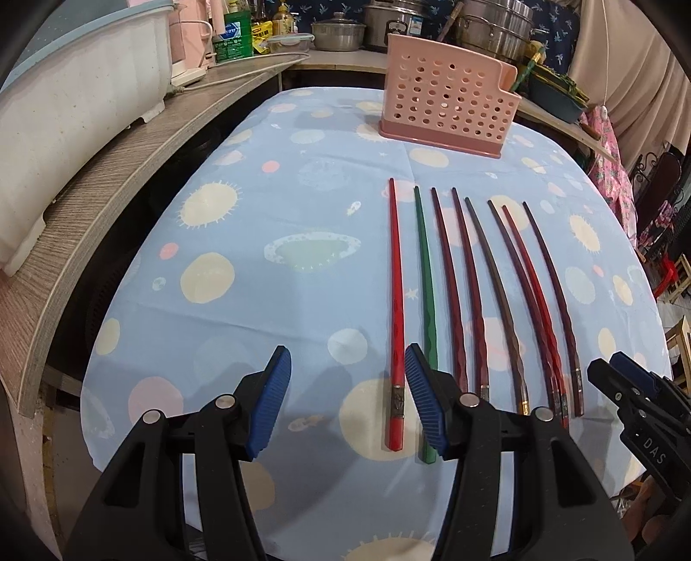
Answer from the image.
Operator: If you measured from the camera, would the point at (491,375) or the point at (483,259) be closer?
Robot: It's the point at (491,375).
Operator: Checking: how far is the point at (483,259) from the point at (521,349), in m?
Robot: approx 0.085 metres
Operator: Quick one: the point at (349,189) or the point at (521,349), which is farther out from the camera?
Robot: The point at (349,189) is deeper.
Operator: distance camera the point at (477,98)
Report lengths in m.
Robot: That's 0.248 metres.
